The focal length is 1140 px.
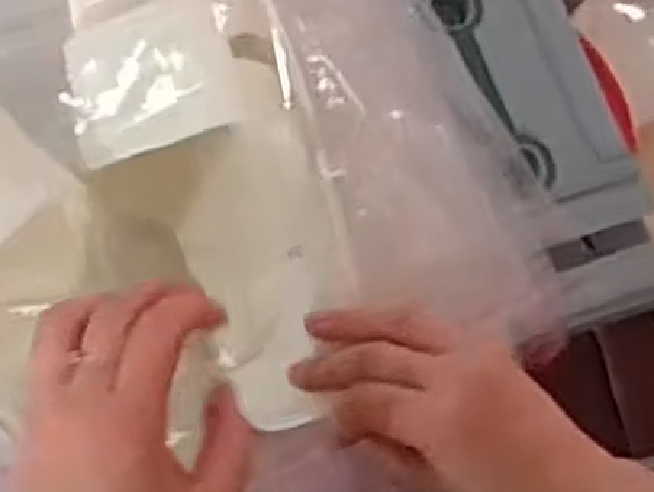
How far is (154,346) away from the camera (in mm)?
453

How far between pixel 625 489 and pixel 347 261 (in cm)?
17.2

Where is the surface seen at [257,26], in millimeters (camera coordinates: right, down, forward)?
(-36, -112, 587)

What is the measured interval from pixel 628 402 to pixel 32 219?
0.475 metres

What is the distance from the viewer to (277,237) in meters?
0.587

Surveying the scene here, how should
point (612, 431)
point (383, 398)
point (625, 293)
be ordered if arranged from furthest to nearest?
point (612, 431), point (625, 293), point (383, 398)

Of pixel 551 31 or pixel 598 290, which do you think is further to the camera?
pixel 551 31

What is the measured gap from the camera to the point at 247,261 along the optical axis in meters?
0.593

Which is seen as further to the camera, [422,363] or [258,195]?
[258,195]

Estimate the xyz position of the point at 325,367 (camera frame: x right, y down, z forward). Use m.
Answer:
(-0.001, 0.058, 0.542)

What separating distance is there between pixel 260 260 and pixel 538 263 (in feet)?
0.475

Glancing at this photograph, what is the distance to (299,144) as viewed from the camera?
579 millimetres

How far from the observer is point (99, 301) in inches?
18.76

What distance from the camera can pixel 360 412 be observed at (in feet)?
1.670

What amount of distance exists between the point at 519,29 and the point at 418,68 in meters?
0.141

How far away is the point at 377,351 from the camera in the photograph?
52.6 centimetres

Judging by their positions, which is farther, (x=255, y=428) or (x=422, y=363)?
(x=255, y=428)

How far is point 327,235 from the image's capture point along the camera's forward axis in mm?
580

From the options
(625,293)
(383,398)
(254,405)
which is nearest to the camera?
(383,398)

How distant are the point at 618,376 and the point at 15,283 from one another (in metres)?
0.473

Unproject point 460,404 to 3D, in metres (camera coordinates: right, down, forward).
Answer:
(0.059, 0.070, 0.508)

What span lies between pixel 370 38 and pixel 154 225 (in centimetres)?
15.1

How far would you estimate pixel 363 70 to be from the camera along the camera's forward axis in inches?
23.05
